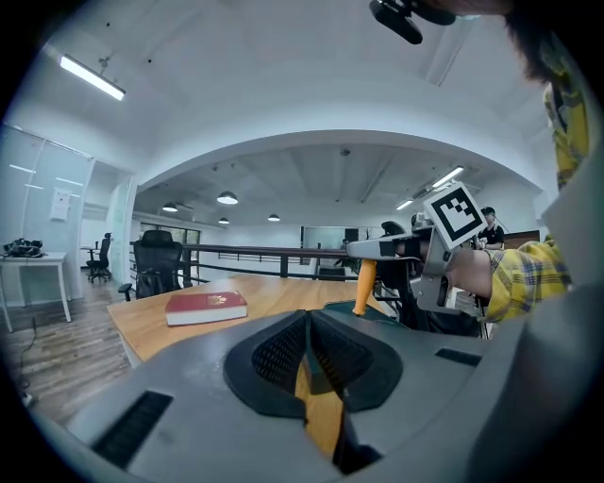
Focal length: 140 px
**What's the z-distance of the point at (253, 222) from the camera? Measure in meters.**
About 6.384 meters from the camera.

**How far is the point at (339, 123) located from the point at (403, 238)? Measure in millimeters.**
roughly 1556 millimeters

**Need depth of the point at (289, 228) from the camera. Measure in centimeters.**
Somewhere near 646.8 centimeters.

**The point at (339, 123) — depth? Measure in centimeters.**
116.2 centimeters, roughly.

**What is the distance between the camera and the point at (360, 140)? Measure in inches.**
The point at (360, 140) sits about 49.4 inches away.

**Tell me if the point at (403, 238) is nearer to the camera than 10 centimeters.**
no

